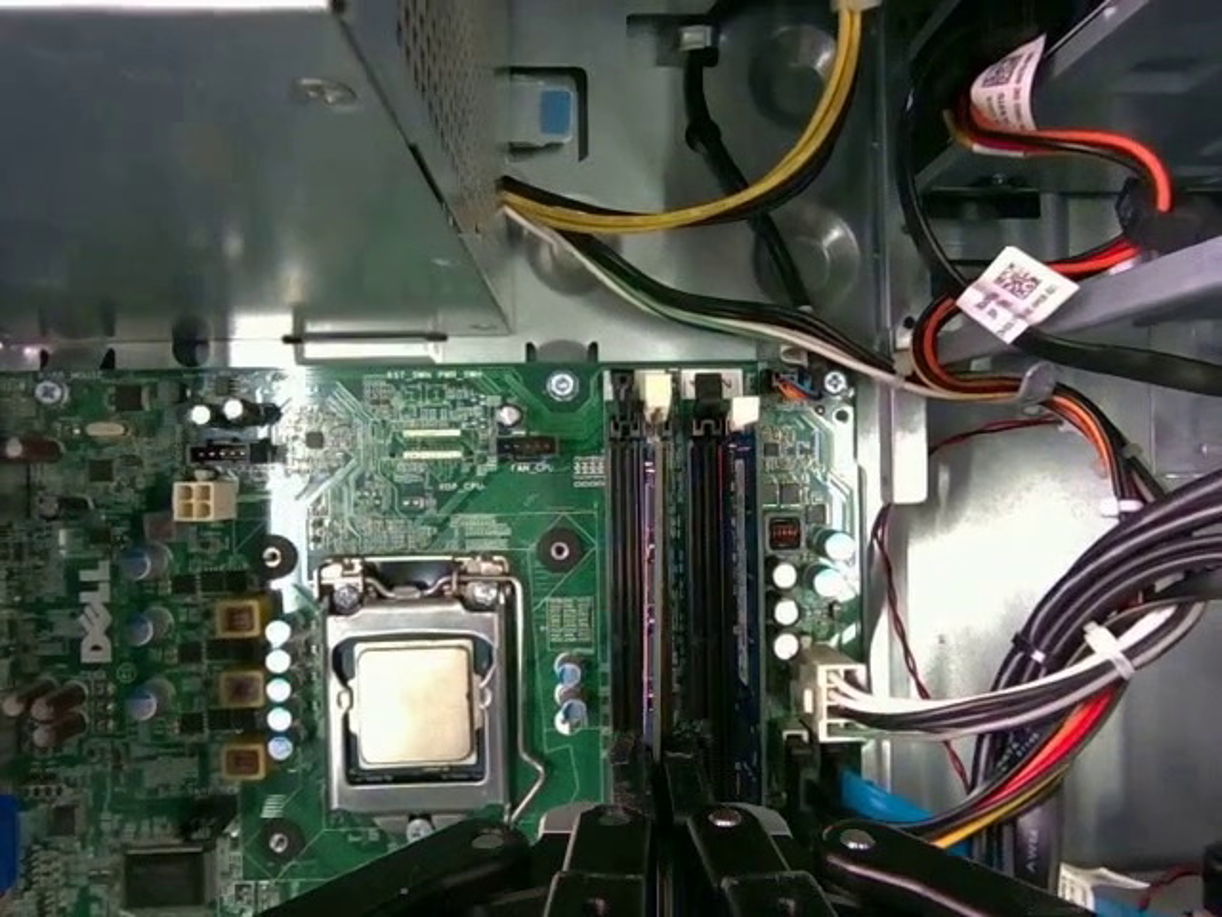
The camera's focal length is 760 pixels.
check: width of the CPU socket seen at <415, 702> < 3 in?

yes

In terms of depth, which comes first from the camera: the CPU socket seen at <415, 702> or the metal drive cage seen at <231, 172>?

The metal drive cage is closer to the camera.

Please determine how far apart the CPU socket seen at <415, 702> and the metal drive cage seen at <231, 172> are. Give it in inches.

It's about 5.5 in.

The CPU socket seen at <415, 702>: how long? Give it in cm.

Approximately 6.6 cm.

